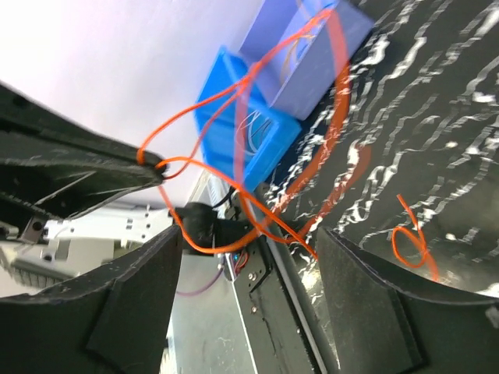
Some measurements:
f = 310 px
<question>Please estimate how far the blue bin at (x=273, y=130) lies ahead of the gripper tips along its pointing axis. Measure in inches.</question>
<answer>Approx. 11.7 inches.</answer>
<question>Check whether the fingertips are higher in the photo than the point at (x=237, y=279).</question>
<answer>Yes.</answer>
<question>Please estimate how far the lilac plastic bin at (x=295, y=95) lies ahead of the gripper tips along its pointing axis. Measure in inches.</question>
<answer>Approx. 12.7 inches.</answer>
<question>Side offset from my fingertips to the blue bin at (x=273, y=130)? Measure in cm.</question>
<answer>It's 3.5 centimeters to the right.</answer>
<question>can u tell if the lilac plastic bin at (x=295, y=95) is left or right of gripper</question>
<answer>Right for the lilac plastic bin at (x=295, y=95).</answer>
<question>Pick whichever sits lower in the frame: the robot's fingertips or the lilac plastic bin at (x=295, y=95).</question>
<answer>In the frame, the robot's fingertips appear lower than the lilac plastic bin at (x=295, y=95).</answer>
